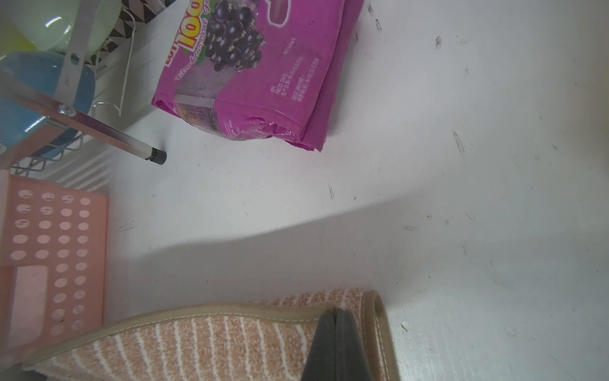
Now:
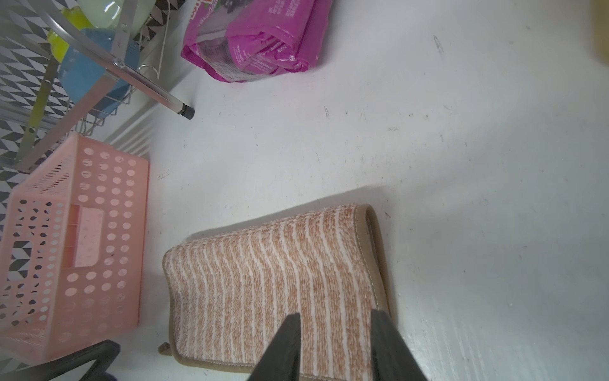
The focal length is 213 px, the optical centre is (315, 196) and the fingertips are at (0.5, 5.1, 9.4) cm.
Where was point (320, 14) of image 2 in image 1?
[329, 90]
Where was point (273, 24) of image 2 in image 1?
[276, 109]
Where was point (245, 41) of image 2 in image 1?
[239, 118]
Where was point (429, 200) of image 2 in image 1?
[451, 319]
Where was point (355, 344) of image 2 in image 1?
out of view
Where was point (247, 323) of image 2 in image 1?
out of view
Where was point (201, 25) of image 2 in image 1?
[180, 80]
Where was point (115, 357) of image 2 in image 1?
out of view
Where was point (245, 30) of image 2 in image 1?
[240, 109]
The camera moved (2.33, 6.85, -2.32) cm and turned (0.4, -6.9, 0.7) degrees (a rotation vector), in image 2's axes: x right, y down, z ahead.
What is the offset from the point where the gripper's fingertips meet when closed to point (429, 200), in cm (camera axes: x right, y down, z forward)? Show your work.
Match in image 1: (451, 319)
Lens distortion: small
Without the rotation = (451, 319) rotated by (-0.4, 6.9, -0.7) degrees = (493, 330)
Disparity in y = 330 - 200 = 130 px
Pixels from centre = 330 - 196 = 134 px
Depth = (focal length * move down - pixels from centre * move ahead) / disparity = (213 * 6.85 - 134 * (-2.32)) / 130 = (1459.05 - (-310.88)) / 130 = 1769.93 / 130 = 13.6 cm
Right of the camera = (x - centre x) * depth / focal length = (429 - 315) * 13.6 / 213 = 7.3 cm
Down from the camera = (y - centre y) * depth / focal length = (200 - 196) * 13.6 / 213 = 0.3 cm
Offset = (right, down, depth) - fingertips = (7.3, 0.3, 13.6) - (0.5, 5.1, 9.4) = (6.8, -4.8, 4.2) cm
Would the fingertips close on that exact spot? no
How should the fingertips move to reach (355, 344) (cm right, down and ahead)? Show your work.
Match in image 1: out of view, so can't triangulate
Estimated depth: about 15.1 cm
Right of the camera: about 2.8 cm
Down from the camera: about 9.7 cm
Offset = (right, down, depth) - fingertips = (2.8, 9.7, 15.1) - (0.5, 5.1, 9.4) = (2.3, 4.6, 5.7) cm
Would the fingertips close on that exact spot? no
